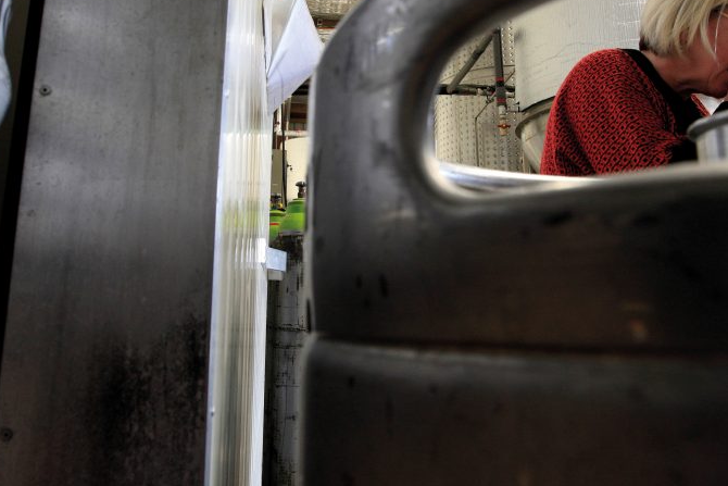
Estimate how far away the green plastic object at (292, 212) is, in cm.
342.2
